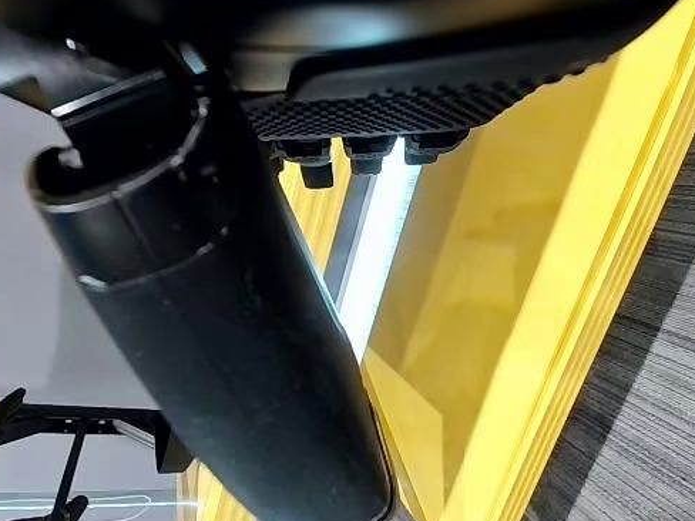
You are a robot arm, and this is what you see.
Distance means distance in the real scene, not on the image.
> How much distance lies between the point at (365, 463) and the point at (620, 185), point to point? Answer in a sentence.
They're about 19.7 in apart.
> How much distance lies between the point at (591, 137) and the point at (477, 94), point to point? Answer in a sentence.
They're about 21.1 in apart.
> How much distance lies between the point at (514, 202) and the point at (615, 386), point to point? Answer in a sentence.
They're about 13.5 in apart.
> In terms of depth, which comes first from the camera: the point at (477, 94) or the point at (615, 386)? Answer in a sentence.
The point at (477, 94) is closer to the camera.
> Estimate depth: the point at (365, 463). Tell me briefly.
About 3.2 in from the camera.
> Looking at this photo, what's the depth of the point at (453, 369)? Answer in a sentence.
It's about 24.6 in away.
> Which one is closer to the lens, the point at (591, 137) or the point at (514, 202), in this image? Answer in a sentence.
That's the point at (591, 137).
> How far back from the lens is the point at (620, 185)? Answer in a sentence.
It's roughly 18.8 in from the lens.
